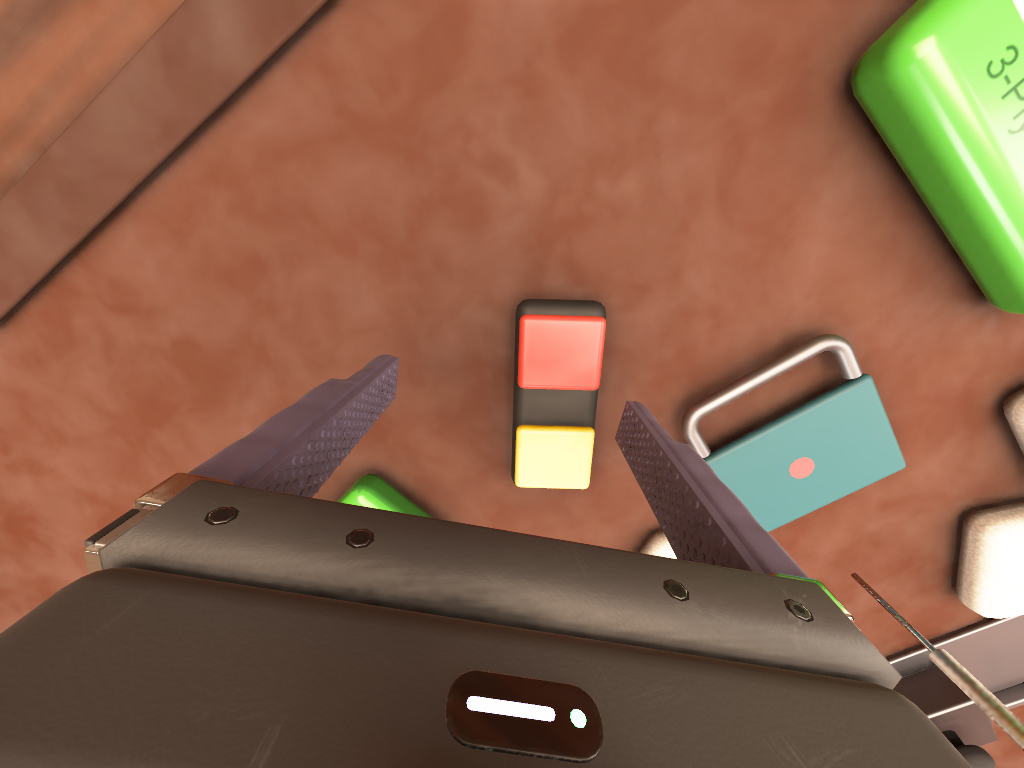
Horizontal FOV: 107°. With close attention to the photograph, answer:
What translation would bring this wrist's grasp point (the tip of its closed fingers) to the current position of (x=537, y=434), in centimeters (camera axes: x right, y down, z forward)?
(1.7, 2.3, 3.0)

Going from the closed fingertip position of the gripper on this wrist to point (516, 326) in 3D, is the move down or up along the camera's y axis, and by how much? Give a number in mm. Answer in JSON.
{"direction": "up", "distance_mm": 43}

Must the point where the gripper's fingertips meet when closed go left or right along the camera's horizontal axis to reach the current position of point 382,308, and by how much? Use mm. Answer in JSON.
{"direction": "left", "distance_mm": 81}

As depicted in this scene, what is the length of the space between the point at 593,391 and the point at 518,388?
0.155 feet

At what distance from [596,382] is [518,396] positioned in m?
0.049

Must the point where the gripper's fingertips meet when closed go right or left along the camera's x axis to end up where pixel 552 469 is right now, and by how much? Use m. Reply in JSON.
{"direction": "right", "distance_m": 0.027}

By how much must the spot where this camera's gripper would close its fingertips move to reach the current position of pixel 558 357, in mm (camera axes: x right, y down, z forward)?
(28, -24, 14)

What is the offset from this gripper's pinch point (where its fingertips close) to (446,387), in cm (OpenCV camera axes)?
(-4.4, -0.6, 4.9)

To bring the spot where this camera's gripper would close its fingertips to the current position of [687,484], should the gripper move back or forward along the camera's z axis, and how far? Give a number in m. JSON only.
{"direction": "back", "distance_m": 0.075}

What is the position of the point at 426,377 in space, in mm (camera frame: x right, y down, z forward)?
(-57, -4, 255)

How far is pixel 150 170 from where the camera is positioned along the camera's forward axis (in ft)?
0.694

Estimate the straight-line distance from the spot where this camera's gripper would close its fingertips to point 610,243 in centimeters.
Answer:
11.1

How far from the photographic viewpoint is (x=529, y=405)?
241 mm

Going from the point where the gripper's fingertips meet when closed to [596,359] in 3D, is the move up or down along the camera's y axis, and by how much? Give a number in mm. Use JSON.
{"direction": "up", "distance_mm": 23}

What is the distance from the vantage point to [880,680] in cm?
6.2

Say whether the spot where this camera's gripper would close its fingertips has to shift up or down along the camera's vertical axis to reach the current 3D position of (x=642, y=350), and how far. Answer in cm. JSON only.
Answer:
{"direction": "up", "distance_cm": 3.0}

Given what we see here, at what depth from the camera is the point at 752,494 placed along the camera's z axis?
0.858 feet

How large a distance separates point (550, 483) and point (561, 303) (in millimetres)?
116

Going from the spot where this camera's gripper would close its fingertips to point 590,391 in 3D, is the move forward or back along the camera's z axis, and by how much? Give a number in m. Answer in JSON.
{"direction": "forward", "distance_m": 0.029}

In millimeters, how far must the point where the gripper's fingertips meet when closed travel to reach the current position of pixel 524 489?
102
